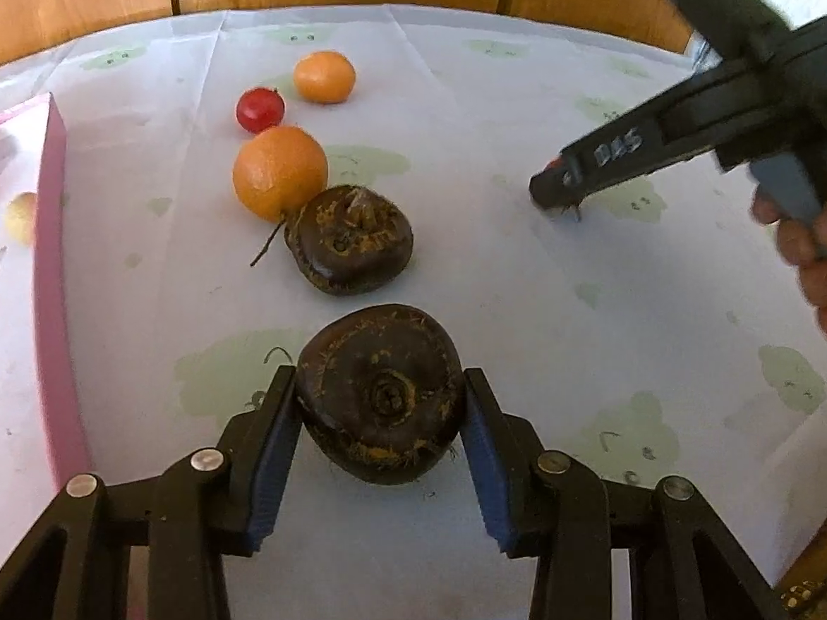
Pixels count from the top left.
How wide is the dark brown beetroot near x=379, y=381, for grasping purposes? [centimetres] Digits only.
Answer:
4.1
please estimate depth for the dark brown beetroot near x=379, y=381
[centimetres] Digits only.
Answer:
10.3
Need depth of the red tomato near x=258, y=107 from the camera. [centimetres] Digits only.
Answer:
22.3
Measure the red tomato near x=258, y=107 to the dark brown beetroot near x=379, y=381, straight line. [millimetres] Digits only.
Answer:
179
